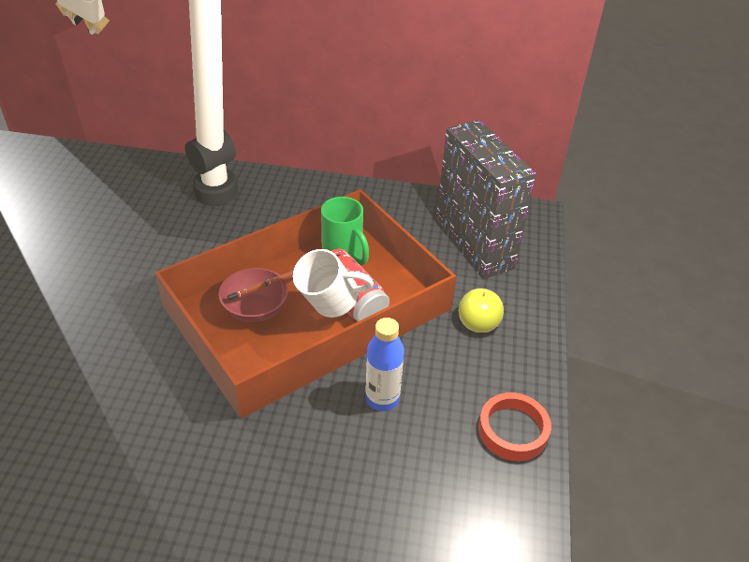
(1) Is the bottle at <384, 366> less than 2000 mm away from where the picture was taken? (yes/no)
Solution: Yes.
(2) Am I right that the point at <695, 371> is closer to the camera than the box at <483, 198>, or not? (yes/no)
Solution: No.
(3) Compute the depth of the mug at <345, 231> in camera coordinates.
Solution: ~1200 mm.
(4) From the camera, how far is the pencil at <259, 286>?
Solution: ~1164 mm.
